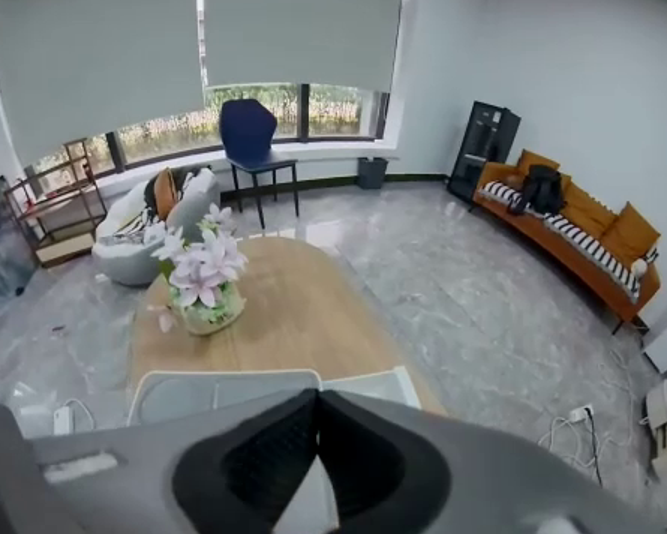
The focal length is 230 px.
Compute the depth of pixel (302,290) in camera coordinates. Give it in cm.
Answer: 51.9 cm
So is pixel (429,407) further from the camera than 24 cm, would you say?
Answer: Yes
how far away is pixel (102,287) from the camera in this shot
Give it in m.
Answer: 0.997 m
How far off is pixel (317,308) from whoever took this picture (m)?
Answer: 0.482 m
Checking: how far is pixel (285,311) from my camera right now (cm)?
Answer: 46.8 cm
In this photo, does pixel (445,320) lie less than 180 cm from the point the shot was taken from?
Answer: Yes
